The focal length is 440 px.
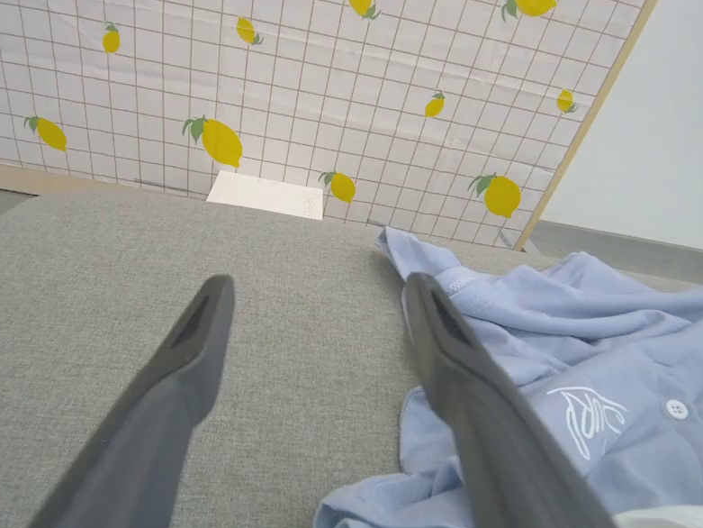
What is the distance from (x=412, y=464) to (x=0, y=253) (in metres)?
0.295

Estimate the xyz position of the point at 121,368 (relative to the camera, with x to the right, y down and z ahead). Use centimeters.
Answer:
(-12.3, 5.6, 22.6)

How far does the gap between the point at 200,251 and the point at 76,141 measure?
2.138ft

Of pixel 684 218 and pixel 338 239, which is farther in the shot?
pixel 684 218

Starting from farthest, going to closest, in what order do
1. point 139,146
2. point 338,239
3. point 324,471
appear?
point 139,146 > point 338,239 > point 324,471

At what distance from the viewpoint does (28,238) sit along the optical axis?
0.964ft

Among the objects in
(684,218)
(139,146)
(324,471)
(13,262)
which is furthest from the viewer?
(684,218)

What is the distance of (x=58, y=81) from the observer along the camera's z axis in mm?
708

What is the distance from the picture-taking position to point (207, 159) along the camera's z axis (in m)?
0.816

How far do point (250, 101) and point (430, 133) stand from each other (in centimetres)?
32.6

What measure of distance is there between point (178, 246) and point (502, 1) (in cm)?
65.5

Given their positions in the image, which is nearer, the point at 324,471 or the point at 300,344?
the point at 324,471

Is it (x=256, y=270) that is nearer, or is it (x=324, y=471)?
(x=324, y=471)

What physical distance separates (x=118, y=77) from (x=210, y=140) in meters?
0.183

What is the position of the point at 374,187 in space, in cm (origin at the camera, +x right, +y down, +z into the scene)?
(4.1, -14.9, 87.6)

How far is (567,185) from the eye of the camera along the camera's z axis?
108.8 cm

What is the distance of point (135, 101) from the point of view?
2.430 ft

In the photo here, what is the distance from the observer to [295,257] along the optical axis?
33.7 centimetres

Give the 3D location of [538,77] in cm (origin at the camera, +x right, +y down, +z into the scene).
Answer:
(31.1, -31.2, 77.4)

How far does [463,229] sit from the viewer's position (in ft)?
3.100

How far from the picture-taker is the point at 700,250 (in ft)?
4.075

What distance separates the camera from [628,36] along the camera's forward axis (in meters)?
0.744

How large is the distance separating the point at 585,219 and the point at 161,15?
103.5 cm
